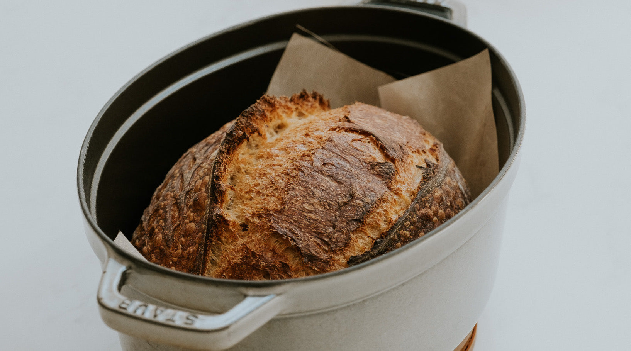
The brown parchment paper liner at pixel (x=411, y=97) and the sourdough bread loaf at pixel (x=298, y=192) sit about 7.1 inches from each other.
In this image, the depth of the sourdough bread loaf at pixel (x=298, y=192) is roughly 20.3 inches.
